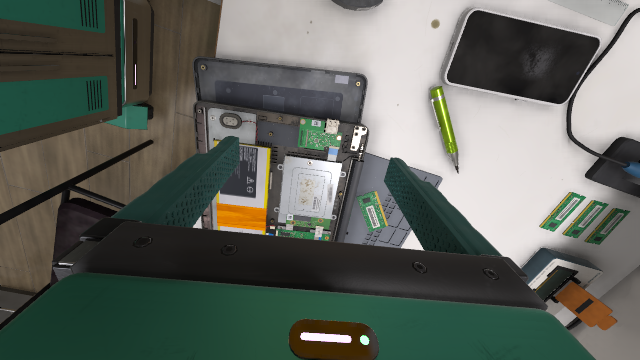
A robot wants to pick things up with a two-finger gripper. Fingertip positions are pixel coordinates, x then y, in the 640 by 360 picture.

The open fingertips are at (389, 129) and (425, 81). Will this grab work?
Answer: No

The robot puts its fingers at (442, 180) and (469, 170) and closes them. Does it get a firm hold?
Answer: No

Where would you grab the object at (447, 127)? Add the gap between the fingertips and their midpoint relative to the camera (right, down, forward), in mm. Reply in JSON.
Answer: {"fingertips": [[430, 140], [459, 127]], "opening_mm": 37, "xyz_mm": [161, -59, 306]}

